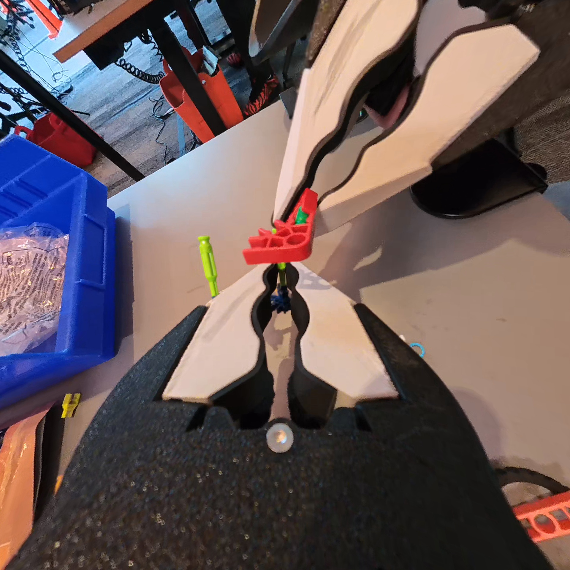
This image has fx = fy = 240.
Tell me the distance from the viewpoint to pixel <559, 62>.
2.9 inches
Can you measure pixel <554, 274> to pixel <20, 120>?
160.5 inches
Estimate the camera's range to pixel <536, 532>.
4.1 inches
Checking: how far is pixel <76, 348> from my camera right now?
7.0 inches
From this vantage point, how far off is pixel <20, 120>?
97.1 inches
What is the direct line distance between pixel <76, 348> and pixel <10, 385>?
2.9 inches
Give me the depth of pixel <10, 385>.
7.5 inches
